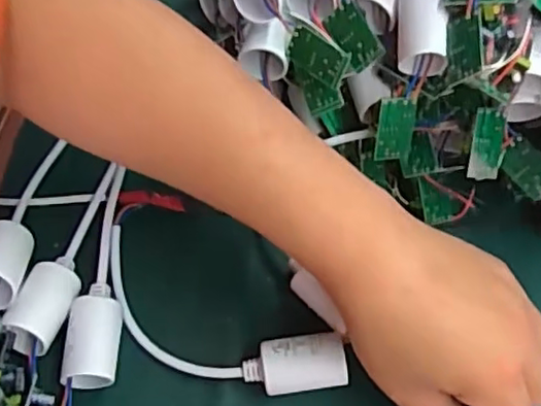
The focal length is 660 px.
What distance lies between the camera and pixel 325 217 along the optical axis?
0.296 metres

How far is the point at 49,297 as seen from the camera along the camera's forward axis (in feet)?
1.155

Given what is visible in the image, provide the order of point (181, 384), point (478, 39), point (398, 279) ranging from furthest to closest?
point (181, 384)
point (478, 39)
point (398, 279)

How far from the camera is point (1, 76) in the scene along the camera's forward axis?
1.117 feet

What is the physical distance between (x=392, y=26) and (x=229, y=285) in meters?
0.174

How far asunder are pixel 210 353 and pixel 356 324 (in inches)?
3.73

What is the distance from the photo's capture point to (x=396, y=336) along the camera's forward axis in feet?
0.963

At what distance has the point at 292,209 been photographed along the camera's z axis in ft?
0.984

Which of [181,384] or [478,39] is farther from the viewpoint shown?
[181,384]

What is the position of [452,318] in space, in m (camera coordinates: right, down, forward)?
(0.079, 0.050, 0.287)

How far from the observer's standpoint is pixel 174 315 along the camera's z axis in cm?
37.3

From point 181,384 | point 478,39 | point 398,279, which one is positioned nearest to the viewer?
point 398,279

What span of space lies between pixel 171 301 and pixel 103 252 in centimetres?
4.8

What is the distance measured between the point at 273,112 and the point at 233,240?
0.116 meters

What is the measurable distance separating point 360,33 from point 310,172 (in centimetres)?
10.2

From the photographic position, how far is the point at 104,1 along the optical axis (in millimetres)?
315

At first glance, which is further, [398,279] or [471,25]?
[471,25]

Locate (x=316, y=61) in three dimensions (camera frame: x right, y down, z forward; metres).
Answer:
(0.025, -0.077, 0.358)

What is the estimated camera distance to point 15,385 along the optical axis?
0.337 metres

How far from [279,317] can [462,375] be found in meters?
0.123

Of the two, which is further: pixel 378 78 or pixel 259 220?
pixel 378 78

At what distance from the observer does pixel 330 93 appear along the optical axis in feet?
1.205

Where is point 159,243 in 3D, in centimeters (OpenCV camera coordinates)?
(-6.8, 2.5, 40.2)
